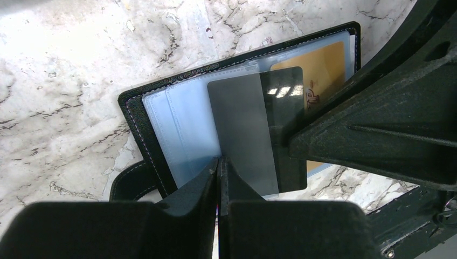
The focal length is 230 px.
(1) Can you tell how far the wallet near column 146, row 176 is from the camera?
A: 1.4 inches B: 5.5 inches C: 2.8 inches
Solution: B
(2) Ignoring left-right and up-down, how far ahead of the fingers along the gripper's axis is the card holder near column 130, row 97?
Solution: 0.5 inches.
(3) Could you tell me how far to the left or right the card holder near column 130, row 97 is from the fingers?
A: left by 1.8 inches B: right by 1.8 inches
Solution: A
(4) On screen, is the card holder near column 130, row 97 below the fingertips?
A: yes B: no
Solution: B
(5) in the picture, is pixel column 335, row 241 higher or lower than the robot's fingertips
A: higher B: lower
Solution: B
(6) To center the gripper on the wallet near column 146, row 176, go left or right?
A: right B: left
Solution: B
